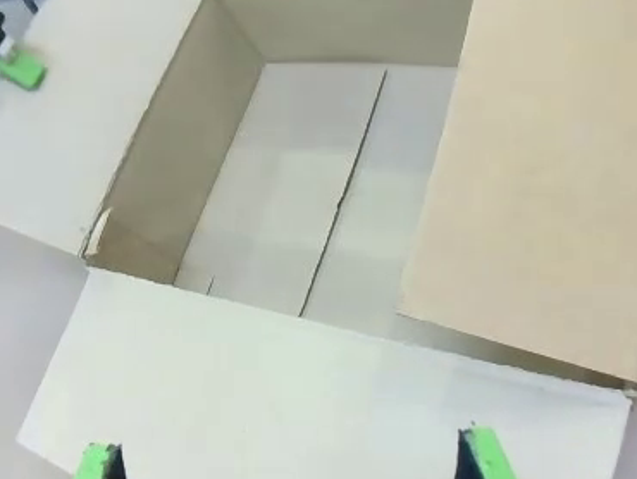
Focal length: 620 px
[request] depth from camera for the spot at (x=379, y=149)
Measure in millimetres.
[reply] 481
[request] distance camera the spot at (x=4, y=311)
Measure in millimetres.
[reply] 566
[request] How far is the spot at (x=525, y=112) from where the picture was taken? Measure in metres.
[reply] 0.303
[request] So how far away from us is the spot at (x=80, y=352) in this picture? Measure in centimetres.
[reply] 37.9
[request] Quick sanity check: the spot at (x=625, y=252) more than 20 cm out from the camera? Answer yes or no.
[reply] yes
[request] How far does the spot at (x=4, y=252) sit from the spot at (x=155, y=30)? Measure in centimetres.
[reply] 30.7
